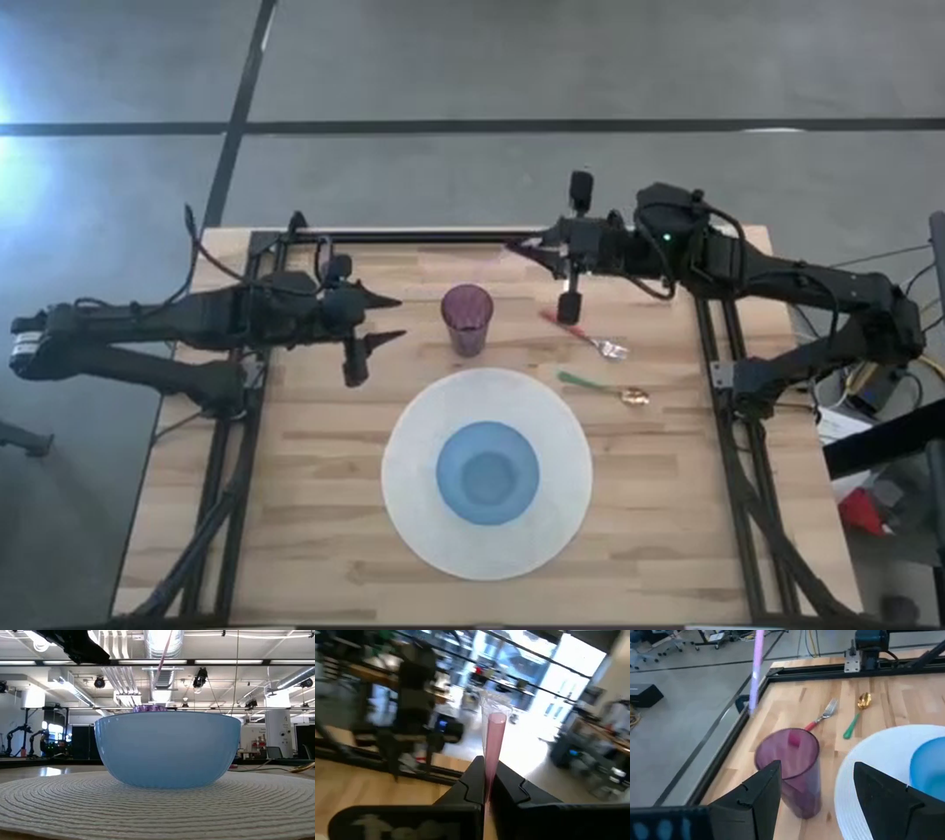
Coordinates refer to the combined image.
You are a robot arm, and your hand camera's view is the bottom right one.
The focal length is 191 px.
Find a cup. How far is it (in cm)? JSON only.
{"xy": [788, 767], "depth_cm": 31.7}
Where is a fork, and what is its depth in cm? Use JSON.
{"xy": [822, 715], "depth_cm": 53.3}
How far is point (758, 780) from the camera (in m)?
0.08
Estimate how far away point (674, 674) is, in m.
3.38
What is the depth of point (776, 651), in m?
3.24
